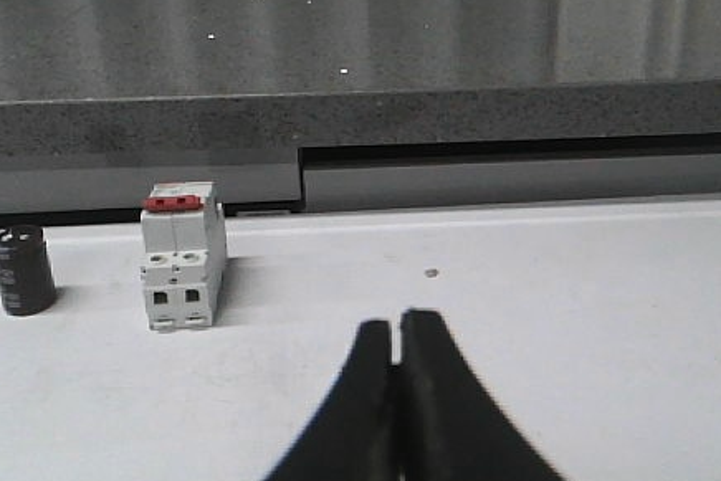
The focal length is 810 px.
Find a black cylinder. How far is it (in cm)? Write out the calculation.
Location: (20, 265)
Edges: (12, 226), (33, 313)
Apparent size = √((33 - 12)² + (313 - 226)²) = 89 px
Actual size ≈ 5.2 cm
Distance = focal length × actual size / apparent size = 810 × 5.2 / 89 = 47.3 cm
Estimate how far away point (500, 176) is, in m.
0.598
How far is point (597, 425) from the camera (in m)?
0.385
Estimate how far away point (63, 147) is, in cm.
55.1
